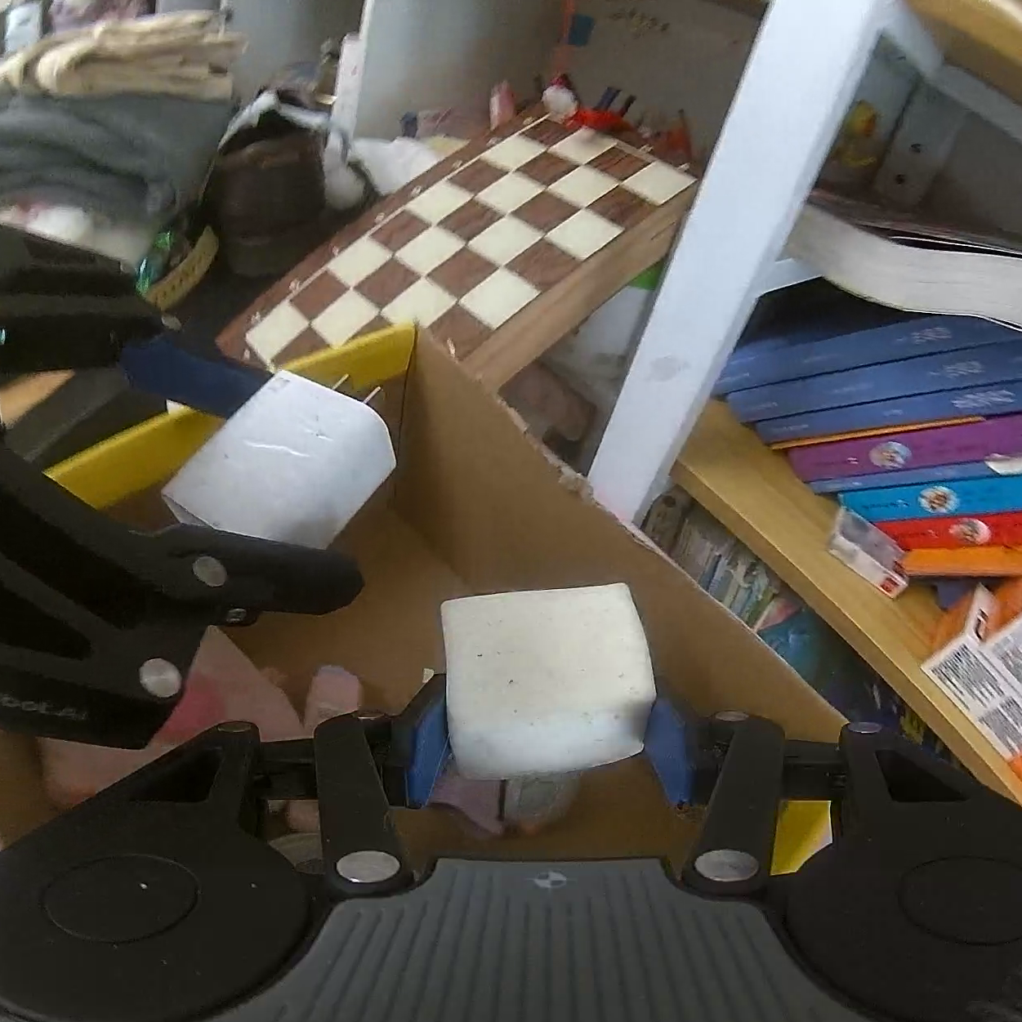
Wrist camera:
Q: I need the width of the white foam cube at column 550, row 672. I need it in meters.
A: 0.046 m
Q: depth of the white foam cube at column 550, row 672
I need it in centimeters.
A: 13.3 cm
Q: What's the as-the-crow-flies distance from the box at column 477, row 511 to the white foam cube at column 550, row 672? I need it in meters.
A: 0.140 m
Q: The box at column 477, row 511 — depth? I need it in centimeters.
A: 26.3 cm
